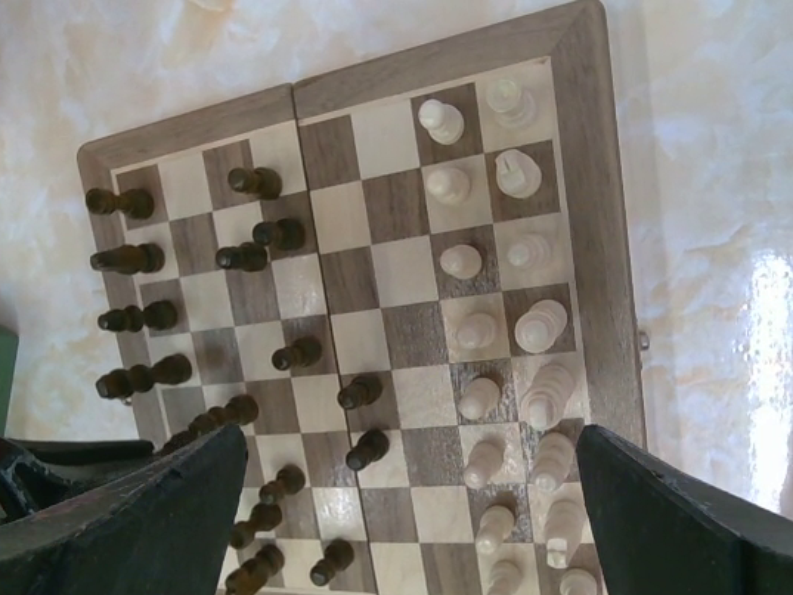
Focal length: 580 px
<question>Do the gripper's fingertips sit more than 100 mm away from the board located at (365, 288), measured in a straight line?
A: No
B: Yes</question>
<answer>B</answer>
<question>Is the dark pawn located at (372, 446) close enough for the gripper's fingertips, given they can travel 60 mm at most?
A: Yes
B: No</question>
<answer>B</answer>
